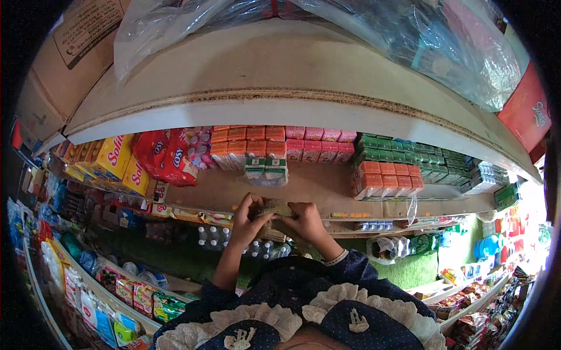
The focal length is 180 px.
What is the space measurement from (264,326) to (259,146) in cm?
39.7

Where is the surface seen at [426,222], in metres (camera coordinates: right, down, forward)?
(0.829, 0.244, 0.775)

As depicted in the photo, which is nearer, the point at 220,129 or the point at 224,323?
the point at 224,323

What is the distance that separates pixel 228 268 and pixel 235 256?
0.037 meters

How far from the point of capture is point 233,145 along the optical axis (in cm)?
45.7

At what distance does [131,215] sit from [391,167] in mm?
1791

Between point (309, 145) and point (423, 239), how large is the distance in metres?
1.504

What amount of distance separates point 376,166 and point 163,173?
614mm

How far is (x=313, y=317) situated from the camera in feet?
0.595

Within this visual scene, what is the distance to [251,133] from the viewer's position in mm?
477

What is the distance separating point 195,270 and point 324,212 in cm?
142.3

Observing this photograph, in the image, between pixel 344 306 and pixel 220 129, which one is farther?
pixel 220 129

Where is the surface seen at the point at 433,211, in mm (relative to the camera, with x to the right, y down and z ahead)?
(577, 122, 501)

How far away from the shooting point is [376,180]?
0.420 meters

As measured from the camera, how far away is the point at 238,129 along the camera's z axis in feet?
1.577

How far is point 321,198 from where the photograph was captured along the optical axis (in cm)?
54.1

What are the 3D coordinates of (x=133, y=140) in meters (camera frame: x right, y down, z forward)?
(-0.495, -0.131, 0.434)

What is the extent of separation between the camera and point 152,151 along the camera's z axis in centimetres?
44.8

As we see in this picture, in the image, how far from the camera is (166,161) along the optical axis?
462 mm

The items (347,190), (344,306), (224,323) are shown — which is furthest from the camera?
(347,190)

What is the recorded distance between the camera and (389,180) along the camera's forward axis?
1.376 feet

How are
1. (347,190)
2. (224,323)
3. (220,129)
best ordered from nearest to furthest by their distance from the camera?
1. (224,323)
2. (220,129)
3. (347,190)
